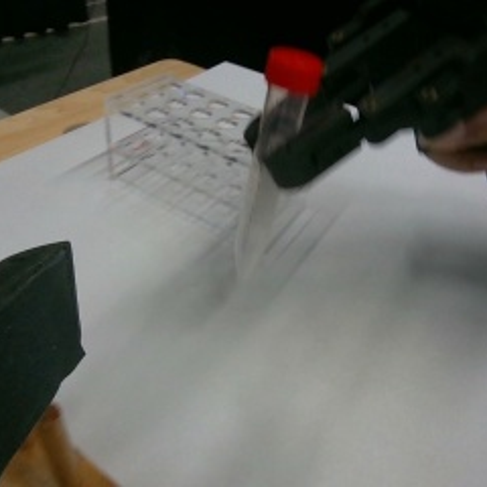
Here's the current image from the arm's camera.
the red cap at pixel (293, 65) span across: 2.1 cm
